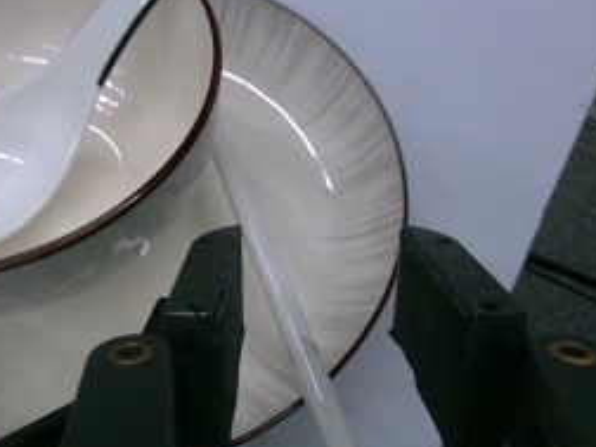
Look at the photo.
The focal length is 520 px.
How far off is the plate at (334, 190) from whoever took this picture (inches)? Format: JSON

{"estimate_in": 7.3}

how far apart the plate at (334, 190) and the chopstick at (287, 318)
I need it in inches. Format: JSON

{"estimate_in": 2.1}

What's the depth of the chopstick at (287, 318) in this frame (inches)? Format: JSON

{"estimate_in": 6.0}

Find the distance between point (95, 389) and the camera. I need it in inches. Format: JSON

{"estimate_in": 2.4}

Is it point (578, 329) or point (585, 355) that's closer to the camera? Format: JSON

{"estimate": "point (585, 355)"}

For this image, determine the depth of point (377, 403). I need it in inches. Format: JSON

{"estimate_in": 6.2}

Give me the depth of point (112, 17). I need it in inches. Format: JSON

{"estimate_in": 5.2}

